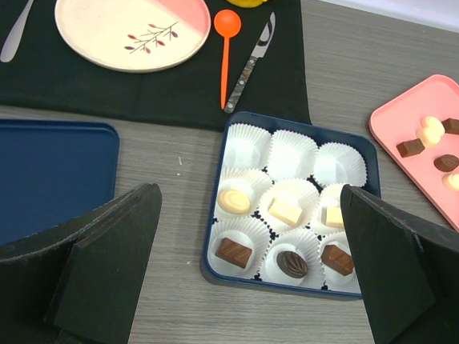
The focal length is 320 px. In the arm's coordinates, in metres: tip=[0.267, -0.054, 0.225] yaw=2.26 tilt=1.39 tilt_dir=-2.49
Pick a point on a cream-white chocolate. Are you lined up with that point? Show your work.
Cream-white chocolate: at (456, 182)
Going straight down, the gripper lands at: (211, 265)
Gap right in the picture ≈ 0.330 m
Gap up in the picture ≈ 0.118 m
Picture right, in the arm's axes = (cos(yaw), sin(yaw)) = (cos(2.26), sin(2.26)) = (-0.636, 0.772)
Picture up, in the arm's axes = (-sin(yaw), cos(yaw)) = (-0.772, -0.636)
Move = gap right × picture right + gap up × picture up = 0.330 × (-0.636, 0.772) + 0.118 × (-0.772, -0.636) = (-0.301, 0.180) m
New position = tip + move = (0.267, -0.054) + (-0.301, 0.180) = (-0.034, 0.126) m
Length of the move = √((-0.301)² + 0.180²) = 0.351 m
Lined up (within 0.02 m)? 0.351 ≥ 0.02, so no
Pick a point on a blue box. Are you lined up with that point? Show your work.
Blue box: at (323, 135)
Going straight down, the gripper lands at: (211, 265)
Gap right in the picture ≈ 0.125 m
Gap up in the picture ≈ 0.152 m
Picture right, in the arm's axes = (cos(yaw), sin(yaw)) = (cos(2.26), sin(2.26)) = (-0.636, 0.772)
Picture up, in the arm's axes = (-sin(yaw), cos(yaw)) = (-0.772, -0.636)
Move = gap right × picture right + gap up × picture up = 0.125 × (-0.636, 0.772) + 0.152 × (-0.772, -0.636) = (-0.197, 0.000) m
New position = tip + move = (0.267, -0.054) + (-0.197, 0.000) = (0.070, -0.054) m
Length of the move = √((-0.197)² + 0.000²) = 0.197 m
Lined up (within 0.02 m)? 0.197 ≥ 0.02, so no
